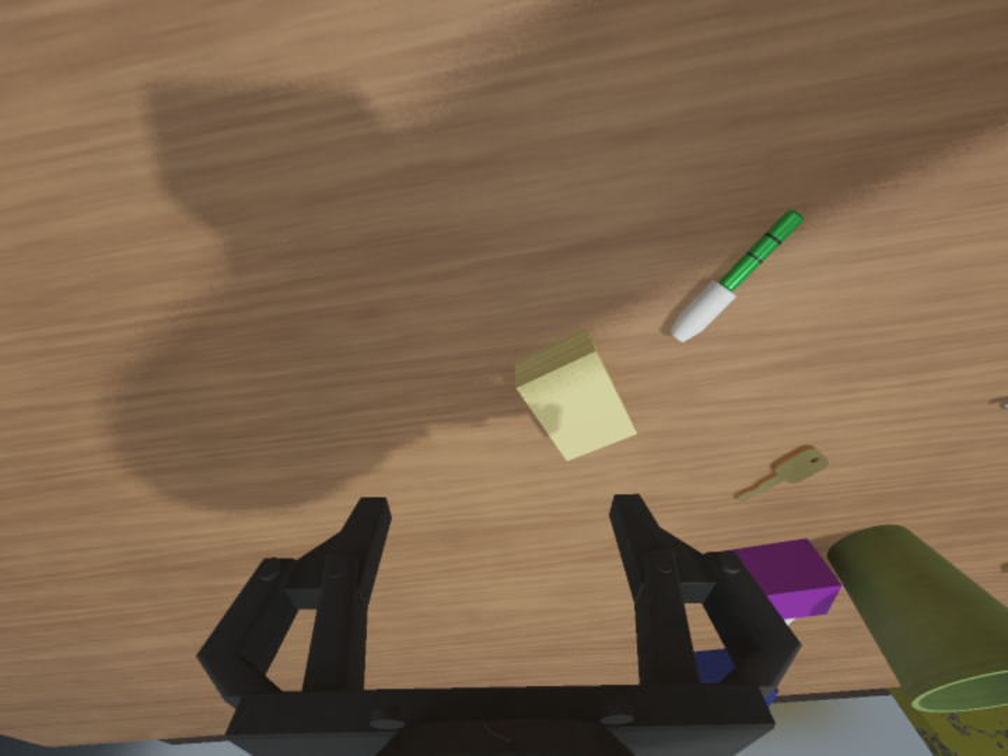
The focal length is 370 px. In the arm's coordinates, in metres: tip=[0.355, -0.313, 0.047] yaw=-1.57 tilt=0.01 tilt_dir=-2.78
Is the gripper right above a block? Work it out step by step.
Block: pixel (573, 395)
Spot straight below the gripper: (498, 368)
Gap right in the picture ≈ 0.030 m
Gap up in the picture ≈ -0.001 m
Picture right, in the arm's axes = (cos(yaw), sin(yaw)) = (cos(-1.57), sin(-1.57)) = (0.001, -1.000)
Picture up, in the arm's axes = (-sin(yaw), cos(yaw)) = (1.000, 0.001)
Move = gap right × picture right + gap up × picture up = 0.030 × (0.001, -1.000) + (-0.001) × (1.000, 0.001) = (-0.001, -0.030) m
Goal = tip + move = (0.355, -0.313) + (-0.001, -0.030) = (0.354, -0.343) m
Length of the move = √((-0.001)² + (-0.030)²) = 0.030 m
Lined up (within 0.02 m)? 0.030 ≥ 0.02, so no
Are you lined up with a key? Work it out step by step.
Key: pixel (788, 471)
Spot straight below the gripper: (498, 368)
Gap right in the picture ≈ 0.157 m
Gap up in the picture ≈ -0.067 m
Picture right, in the arm's axes = (cos(yaw), sin(yaw)) = (cos(-1.57), sin(-1.57)) = (0.001, -1.000)
Picture up, in the arm's axes = (-sin(yaw), cos(yaw)) = (1.000, 0.001)
Move = gap right × picture right + gap up × picture up = 0.157 × (0.001, -1.000) + (-0.067) × (1.000, 0.001) = (-0.067, -0.157) m
Goal = tip + move = (0.355, -0.313) + (-0.067, -0.157) = (0.288, -0.470) m
Length of the move = √((-0.067)² + (-0.157)²) = 0.171 m
Lined up (within 0.02 m)? 0.171 ≥ 0.02, so no
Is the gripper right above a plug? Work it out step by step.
Plug: pixel (738, 272)
Spot straight below the gripper: (498, 368)
Gap right in the picture ≈ 0.086 m
Gap up in the picture ≈ 0.045 m
Picture right, in the arm's axes = (cos(yaw), sin(yaw)) = (cos(-1.57), sin(-1.57)) = (0.001, -1.000)
Picture up, in the arm's axes = (-sin(yaw), cos(yaw)) = (1.000, 0.001)
Move = gap right × picture right + gap up × picture up = 0.086 × (0.001, -1.000) + 0.045 × (1.000, 0.001) = (0.045, -0.086) m
Goal = tip + move = (0.355, -0.313) + (0.045, -0.086) = (0.400, -0.399) m
Length of the move = √(0.045² + (-0.086)²) = 0.097 m
Lined up (within 0.02 m)? 0.097 ≥ 0.02, so no
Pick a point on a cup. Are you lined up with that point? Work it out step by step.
Cup: pixel (926, 619)
Spot straight below the gripper: (498, 368)
Gap right in the picture ≈ 0.226 m
Gap up in the picture ≈ -0.128 m
Picture right, in the arm's axes = (cos(yaw), sin(yaw)) = (cos(-1.57), sin(-1.57)) = (0.001, -1.000)
Picture up, in the arm's axes = (-sin(yaw), cos(yaw)) = (1.000, 0.001)
Move = gap right × picture right + gap up × picture up = 0.226 × (0.001, -1.000) + (-0.128) × (1.000, 0.001) = (-0.128, -0.226) m
Goal = tip + move = (0.355, -0.313) + (-0.128, -0.226) = (0.227, -0.539) m
Length of the move = √((-0.128)² + (-0.226)²) = 0.260 m
Lined up (within 0.02 m)? 0.260 ≥ 0.02, so no
